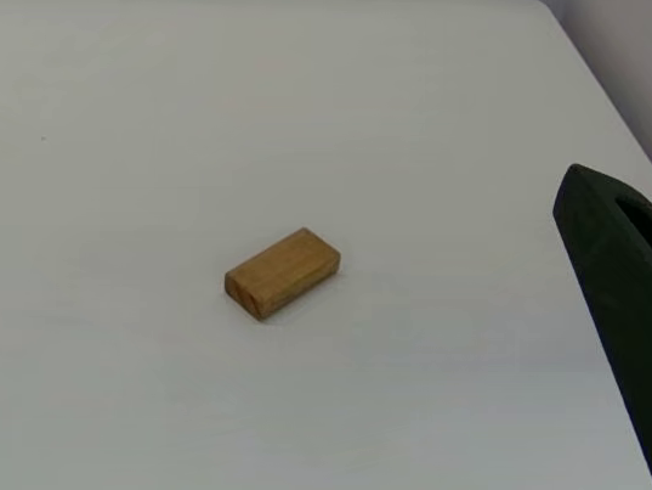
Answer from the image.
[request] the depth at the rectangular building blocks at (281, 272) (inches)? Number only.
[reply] 17.1
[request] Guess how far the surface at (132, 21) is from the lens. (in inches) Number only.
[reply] 26.5
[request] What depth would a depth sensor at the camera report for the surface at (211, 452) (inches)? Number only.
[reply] 14.4
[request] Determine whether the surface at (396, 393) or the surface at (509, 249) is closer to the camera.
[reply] surface at (396, 393)
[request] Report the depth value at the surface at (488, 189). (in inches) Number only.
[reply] 21.2
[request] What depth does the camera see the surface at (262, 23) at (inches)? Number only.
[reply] 27.2
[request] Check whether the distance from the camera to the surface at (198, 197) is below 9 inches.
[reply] No
